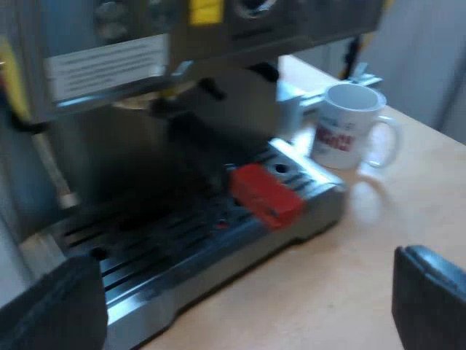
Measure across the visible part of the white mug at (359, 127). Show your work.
True span ≈ 11.4 cm
Opposite edges: (352, 168), (367, 87)
Span in the image = sqrt((367 - 352)^2 + (168 - 87)^2) = 82 px
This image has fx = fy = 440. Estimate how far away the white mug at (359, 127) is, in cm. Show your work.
Distance from the camera = focal length * true span / span in the image = 440 * 11.4 / 82 = 61.2 cm
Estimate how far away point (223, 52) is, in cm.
29.9
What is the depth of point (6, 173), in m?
0.37
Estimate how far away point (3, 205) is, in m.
0.42
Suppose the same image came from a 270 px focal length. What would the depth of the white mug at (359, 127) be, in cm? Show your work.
Distance from the camera = focal length * true span / span in the image = 270 * 11.4 / 82 = 37.5 cm
